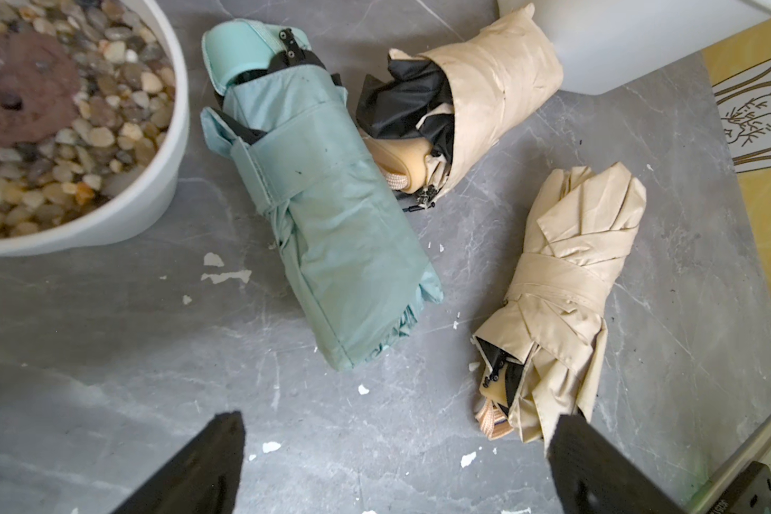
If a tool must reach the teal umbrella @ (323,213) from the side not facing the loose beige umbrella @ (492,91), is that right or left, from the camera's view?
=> left
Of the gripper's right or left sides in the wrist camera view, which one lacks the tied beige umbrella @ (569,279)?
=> left
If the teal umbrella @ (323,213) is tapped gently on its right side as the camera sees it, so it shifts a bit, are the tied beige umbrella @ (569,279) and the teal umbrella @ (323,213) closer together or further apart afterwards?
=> further apart
